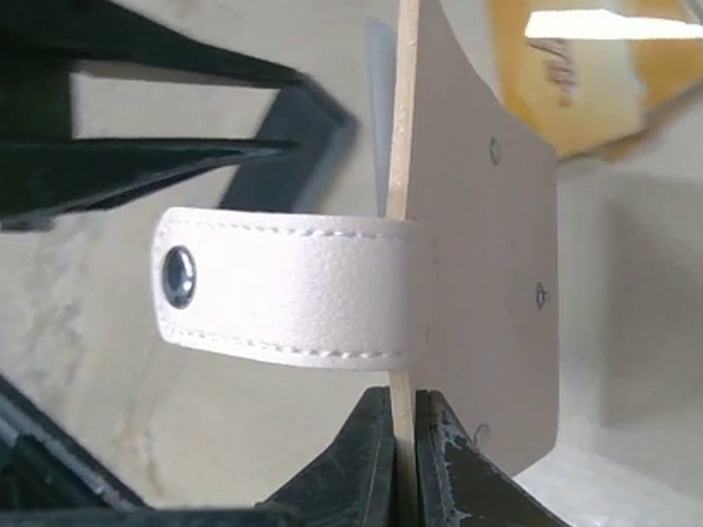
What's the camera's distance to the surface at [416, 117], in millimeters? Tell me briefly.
Roughly 118 mm.

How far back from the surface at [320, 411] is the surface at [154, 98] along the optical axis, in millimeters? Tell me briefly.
133 mm more distance.

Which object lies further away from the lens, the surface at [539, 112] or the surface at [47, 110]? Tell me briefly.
The surface at [539, 112] is farther.

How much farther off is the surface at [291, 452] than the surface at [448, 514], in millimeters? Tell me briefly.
292 mm farther.

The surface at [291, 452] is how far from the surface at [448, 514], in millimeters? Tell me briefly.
302 mm

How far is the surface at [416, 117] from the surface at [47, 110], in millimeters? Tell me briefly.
Estimated: 140 mm.

